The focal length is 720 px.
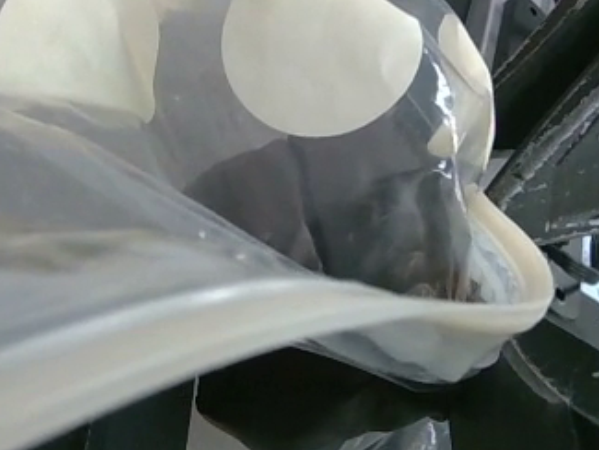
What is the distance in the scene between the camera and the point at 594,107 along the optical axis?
13.2 centimetres

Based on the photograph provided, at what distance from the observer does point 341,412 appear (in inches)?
4.48

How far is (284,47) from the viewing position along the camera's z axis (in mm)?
108

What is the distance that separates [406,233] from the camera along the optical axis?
0.106 m

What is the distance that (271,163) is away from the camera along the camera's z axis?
0.359 feet

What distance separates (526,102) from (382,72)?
53mm

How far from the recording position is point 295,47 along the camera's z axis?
108 millimetres

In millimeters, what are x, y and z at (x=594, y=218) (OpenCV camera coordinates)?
(60, -1, 146)

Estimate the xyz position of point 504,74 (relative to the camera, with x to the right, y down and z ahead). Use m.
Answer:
(0.044, -0.032, 0.152)

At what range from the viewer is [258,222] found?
4.36 inches

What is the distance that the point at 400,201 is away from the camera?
106 mm

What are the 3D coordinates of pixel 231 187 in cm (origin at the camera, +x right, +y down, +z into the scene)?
(-1.0, -0.6, 11.1)

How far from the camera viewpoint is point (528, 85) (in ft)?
0.483

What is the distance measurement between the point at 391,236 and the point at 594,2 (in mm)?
76
